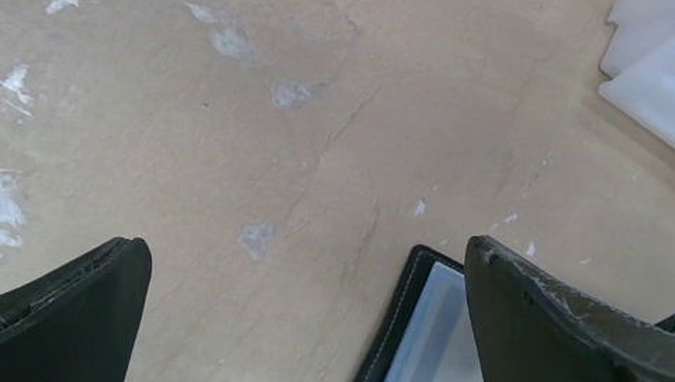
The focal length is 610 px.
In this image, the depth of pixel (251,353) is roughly 0.287 m.
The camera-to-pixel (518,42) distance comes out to 0.322 m.
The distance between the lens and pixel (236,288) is 0.282 m.
